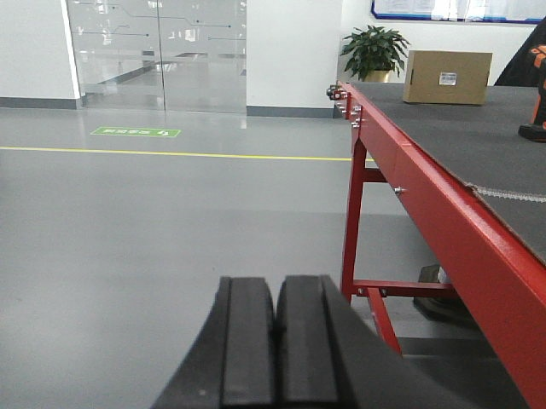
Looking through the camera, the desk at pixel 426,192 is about 67.5 cm away.
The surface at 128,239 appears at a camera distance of 195.9 cm.
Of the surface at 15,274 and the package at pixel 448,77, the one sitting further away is the surface at 15,274.
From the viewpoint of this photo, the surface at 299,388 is 8.4 cm away.
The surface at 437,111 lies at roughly 116.3 cm from the camera.
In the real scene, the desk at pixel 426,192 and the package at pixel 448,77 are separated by 71.8 cm, point to point.
